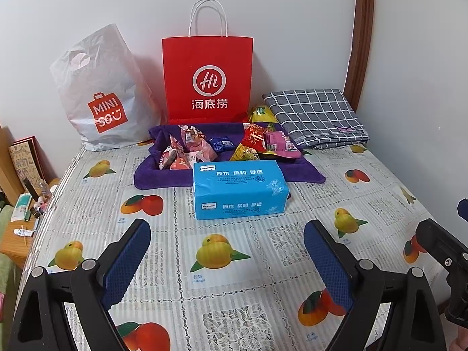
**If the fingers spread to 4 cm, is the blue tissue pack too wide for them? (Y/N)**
Y.

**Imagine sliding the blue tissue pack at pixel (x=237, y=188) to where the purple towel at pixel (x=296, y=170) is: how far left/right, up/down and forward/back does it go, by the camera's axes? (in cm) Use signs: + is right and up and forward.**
[+12.9, +2.6, +9.4]

